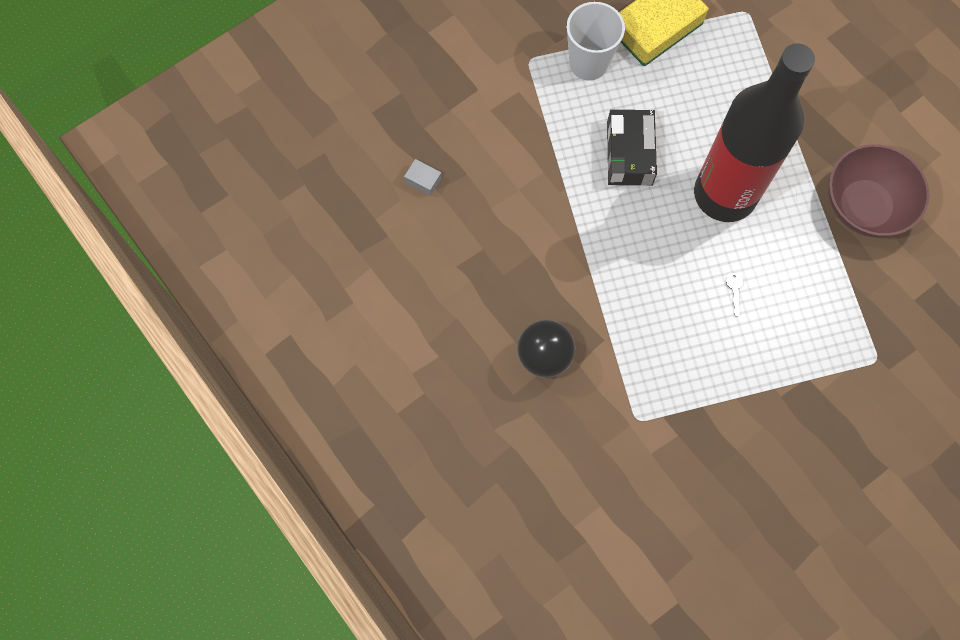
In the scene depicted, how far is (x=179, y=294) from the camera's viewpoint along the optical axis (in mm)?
1254

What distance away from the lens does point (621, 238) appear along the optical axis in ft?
4.188

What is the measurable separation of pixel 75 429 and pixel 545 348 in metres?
1.084

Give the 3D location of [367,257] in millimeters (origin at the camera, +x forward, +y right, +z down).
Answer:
(1269, -130, -72)

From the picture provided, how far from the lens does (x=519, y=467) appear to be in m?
1.197

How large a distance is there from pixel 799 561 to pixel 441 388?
16.78 inches

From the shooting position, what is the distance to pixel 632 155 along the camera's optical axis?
1271 millimetres

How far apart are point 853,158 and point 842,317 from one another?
0.188m

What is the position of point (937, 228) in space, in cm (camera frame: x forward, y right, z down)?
(128.4, 53.4, -10.7)

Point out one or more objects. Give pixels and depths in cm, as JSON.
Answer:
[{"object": "key", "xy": [735, 287], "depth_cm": 125.6}, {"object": "bottle", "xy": [754, 140], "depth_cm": 110.0}]

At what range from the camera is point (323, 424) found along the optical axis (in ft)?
3.969

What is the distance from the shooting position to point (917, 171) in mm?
1259

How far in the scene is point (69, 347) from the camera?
1959 millimetres

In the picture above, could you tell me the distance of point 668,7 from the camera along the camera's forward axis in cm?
132.9

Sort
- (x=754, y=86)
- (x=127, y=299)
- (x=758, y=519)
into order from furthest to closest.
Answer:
(x=758, y=519) → (x=754, y=86) → (x=127, y=299)

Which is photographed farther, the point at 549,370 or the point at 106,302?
the point at 106,302

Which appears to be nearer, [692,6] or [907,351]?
[907,351]

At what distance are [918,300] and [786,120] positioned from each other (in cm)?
32.0
